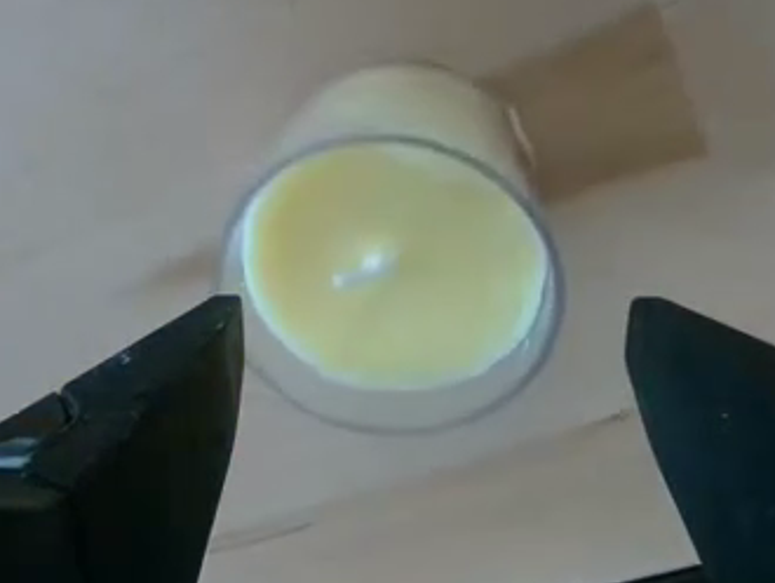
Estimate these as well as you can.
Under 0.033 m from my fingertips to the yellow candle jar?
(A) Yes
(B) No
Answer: A
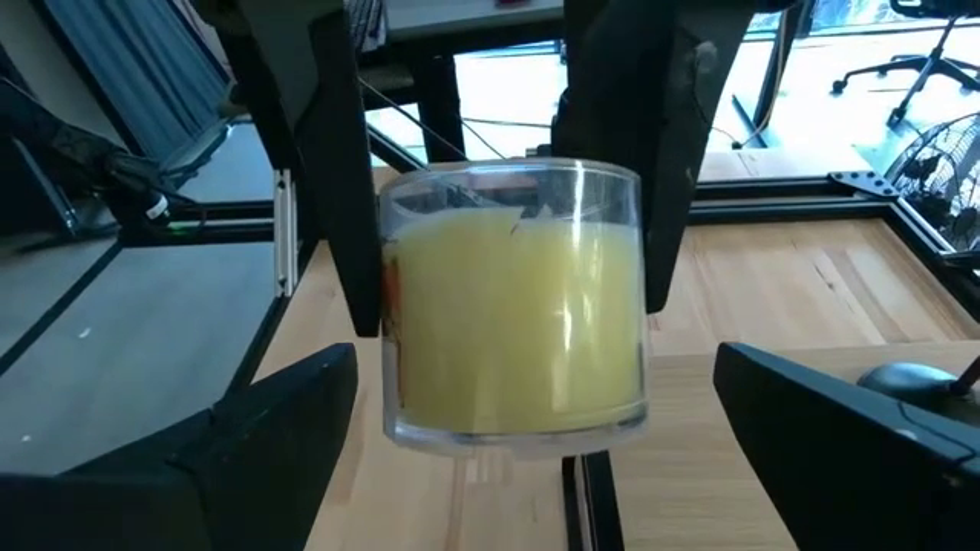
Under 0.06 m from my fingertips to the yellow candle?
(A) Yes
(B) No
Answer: A
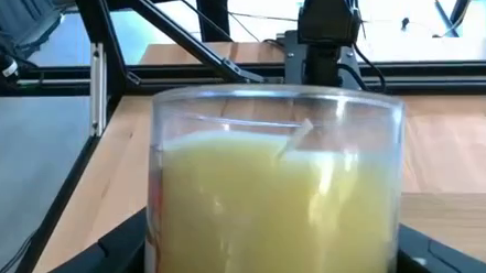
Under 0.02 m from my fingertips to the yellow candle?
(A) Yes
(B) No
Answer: B
